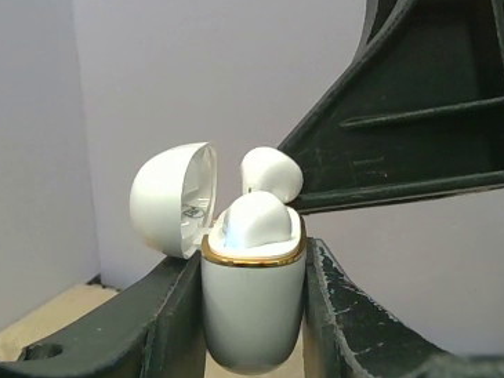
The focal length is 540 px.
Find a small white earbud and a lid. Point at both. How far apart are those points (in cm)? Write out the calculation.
Small white earbud: at (269, 171), depth ~ 14.5 cm
Lid: at (174, 188), depth ~ 10.9 cm
Difference in the image plane ~ 1.8 cm
Depth difference = 14.5 - 10.9 = 3.6 cm
Distance = sqrt(difference in the image plane**2 + depth difference**2) = sqrt(1.8**2 + 3.6**2) = 4.0 cm
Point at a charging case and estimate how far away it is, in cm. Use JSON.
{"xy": [252, 284], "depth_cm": 10.6}
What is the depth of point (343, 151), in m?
0.16
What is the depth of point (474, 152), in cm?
16.5
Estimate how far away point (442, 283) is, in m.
0.69
